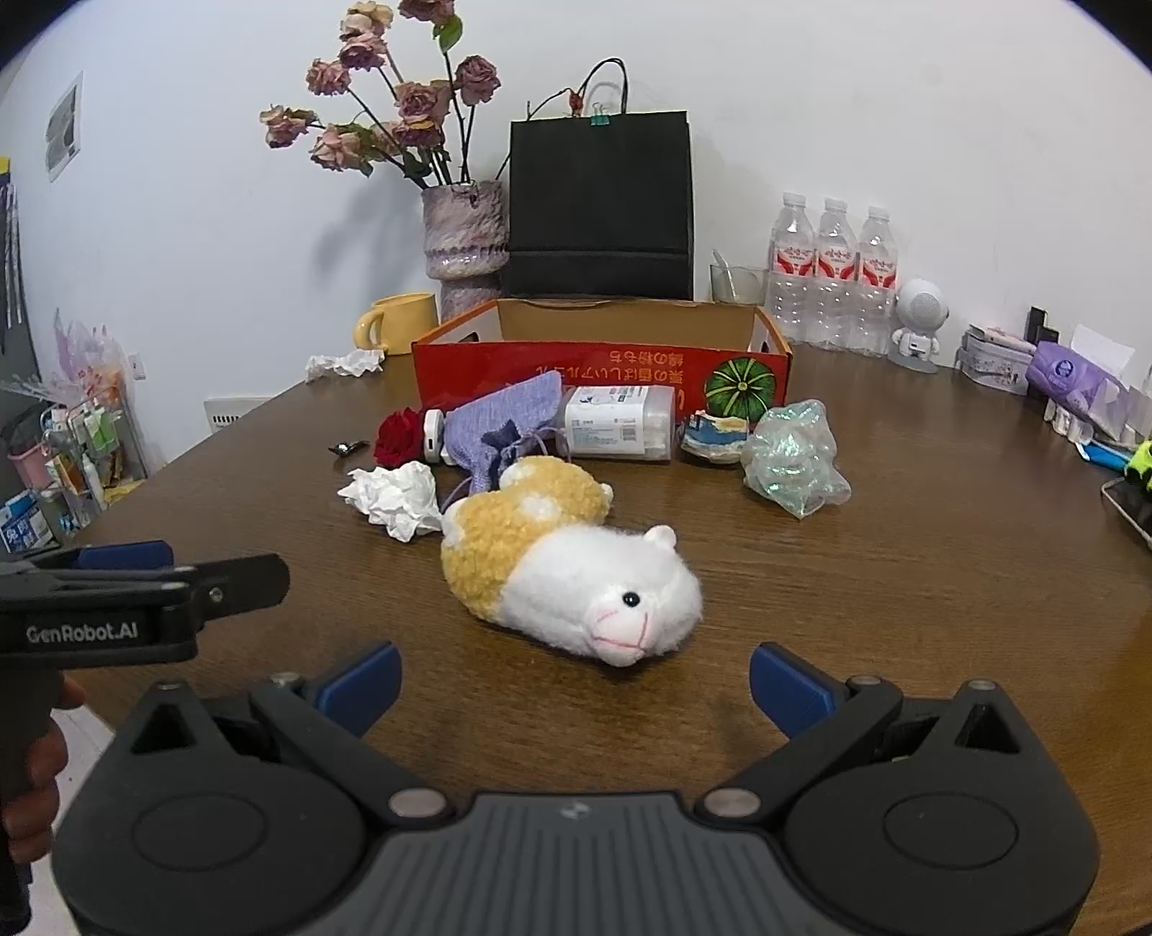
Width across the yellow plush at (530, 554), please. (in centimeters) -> 12.0 centimeters.
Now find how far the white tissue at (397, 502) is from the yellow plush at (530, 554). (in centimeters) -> 12.5 centimeters.
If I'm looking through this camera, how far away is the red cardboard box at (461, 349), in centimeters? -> 44.1 centimeters.
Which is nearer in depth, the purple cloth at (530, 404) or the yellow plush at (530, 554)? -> The yellow plush.
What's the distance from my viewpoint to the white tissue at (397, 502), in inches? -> 12.1 inches.
